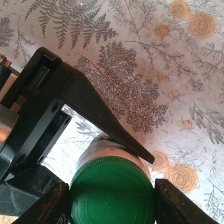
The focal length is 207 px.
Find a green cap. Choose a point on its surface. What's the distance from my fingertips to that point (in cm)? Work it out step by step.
Where the fingertips would meet: pixel (111, 190), depth ≈ 9.6 cm
Green cap: pixel (110, 196), depth ≈ 8.6 cm
Ahead = object depth − fingertip depth = 8.6 − 9.6 = -1.0 cm
Right of the fingertips ≈ -0.1 cm
Down from the fingertips ≈ 0.0 cm
Total distance = √(ahead² + right² + down²) = √((-1.0)² + (-0.1)² + 0.0²) = 1.0 cm
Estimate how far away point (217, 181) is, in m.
0.283
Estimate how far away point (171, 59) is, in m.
0.293
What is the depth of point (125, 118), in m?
0.296
